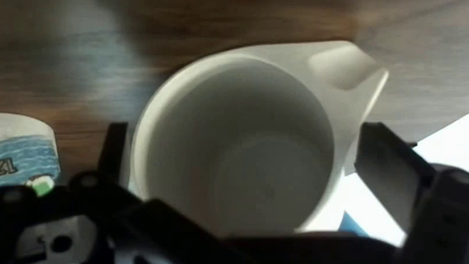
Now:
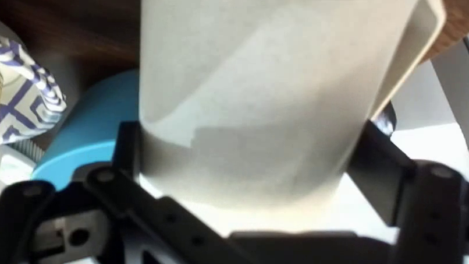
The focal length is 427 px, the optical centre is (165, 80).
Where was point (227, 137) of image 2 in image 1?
out of view
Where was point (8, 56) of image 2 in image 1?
hidden
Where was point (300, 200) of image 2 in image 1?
out of view
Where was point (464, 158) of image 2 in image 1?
out of view
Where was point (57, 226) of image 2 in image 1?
on the gripper
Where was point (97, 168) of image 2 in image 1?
on the gripper
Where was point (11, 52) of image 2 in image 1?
hidden
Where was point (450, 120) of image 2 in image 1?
out of view
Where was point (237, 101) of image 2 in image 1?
out of view
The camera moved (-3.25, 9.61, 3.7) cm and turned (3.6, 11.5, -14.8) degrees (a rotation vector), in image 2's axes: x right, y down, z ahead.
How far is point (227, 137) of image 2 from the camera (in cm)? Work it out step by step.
In image 1: out of view, so can't triangulate
Depth ≈ 12.3 cm
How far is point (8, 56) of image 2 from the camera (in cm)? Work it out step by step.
In image 1: hidden, so can't triangulate
Depth ≈ 19.5 cm
